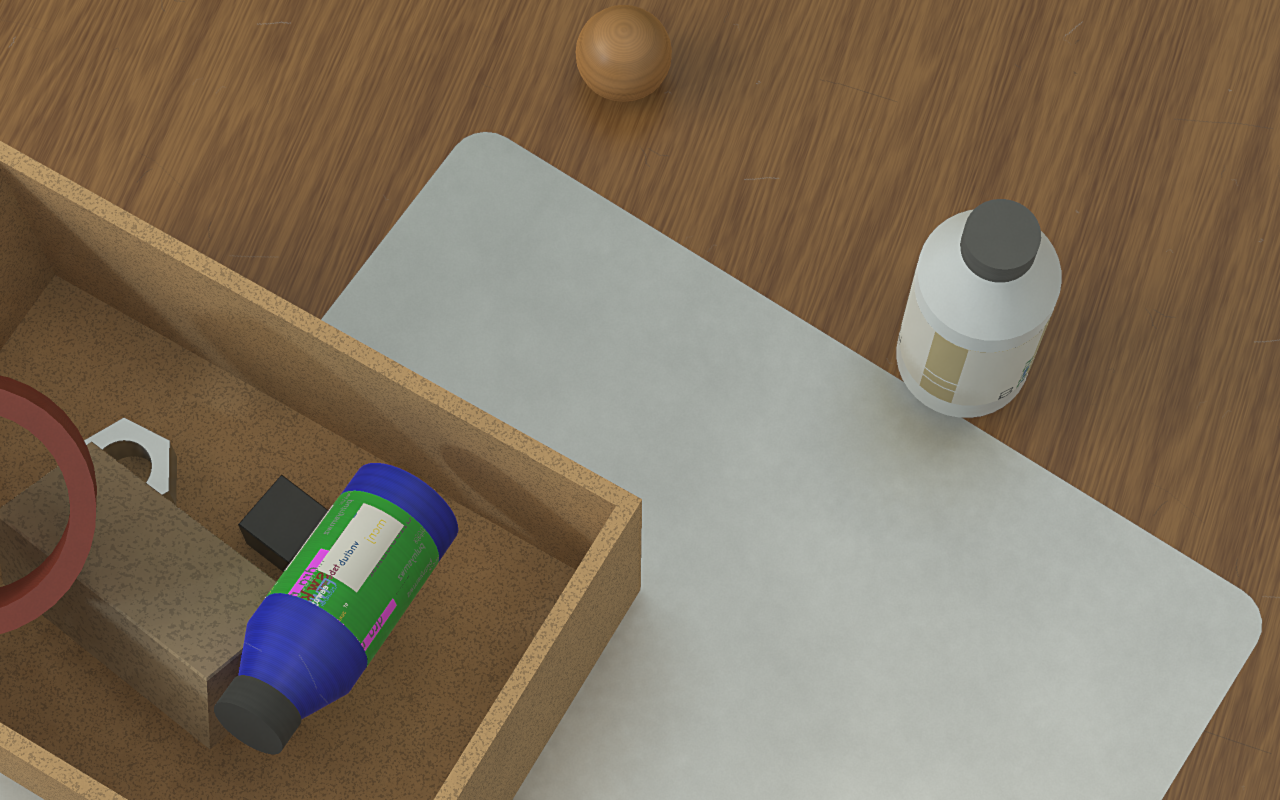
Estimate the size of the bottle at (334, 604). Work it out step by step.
Physical size ≈ 12.0 cm
Opposite edges: (240, 740), (421, 480)
Size in pixels = √((421 - 240)² + (740 - 480)²) = 317 px
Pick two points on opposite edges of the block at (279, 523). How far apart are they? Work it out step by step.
Physical size ≈ 3.1 cm
Opposite edges: (258, 551), (303, 492)
Size in pixels = √((303 - 258)² + (551 - 492)²) = 74 px
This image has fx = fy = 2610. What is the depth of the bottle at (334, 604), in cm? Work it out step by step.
Distance from the camera = focal length × physical size / size in pixels = 2610 × 12.0 / 317 = 98.8 cm
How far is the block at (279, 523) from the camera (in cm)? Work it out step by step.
Distance from the camera = focal length × physical size / size in pixels = 2610 × 3.1 / 74 = 109.3 cm
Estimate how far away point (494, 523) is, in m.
1.10
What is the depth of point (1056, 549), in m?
1.10
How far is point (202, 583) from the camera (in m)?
1.02
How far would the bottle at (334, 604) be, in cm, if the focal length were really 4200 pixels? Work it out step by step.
Distance from the camera = focal length × physical size / size in pixels = 4200 × 12.0 / 317 = 159.0 cm
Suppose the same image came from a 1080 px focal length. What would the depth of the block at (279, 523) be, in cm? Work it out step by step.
Distance from the camera = focal length × physical size / size in pixels = 1080 × 3.1 / 74 = 45.2 cm
